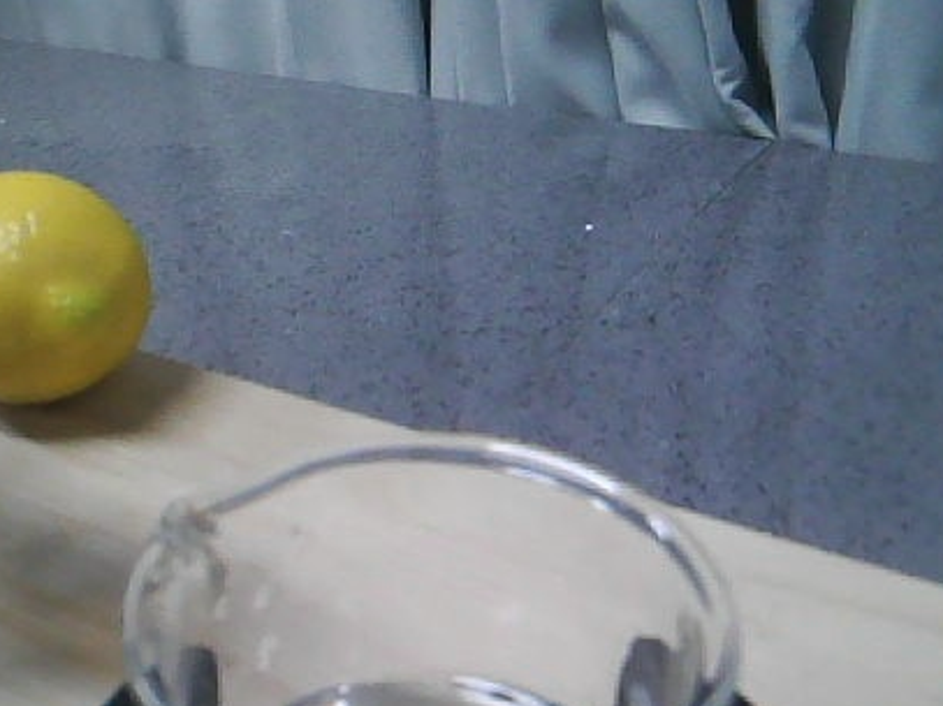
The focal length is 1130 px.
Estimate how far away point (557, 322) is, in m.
0.410
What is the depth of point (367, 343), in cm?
40.5
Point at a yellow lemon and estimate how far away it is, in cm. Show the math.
Location: (35, 309)
Opposite edges: (0, 398), (65, 179)
Span in the image = sqrt((65 - 0)**2 + (398 - 179)**2) = 228 px
True span ~ 6.4 cm
Depth = focal length * true span / span in the image = 1130 * 6.4 / 228 = 31.7 cm
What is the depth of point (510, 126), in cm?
60.1
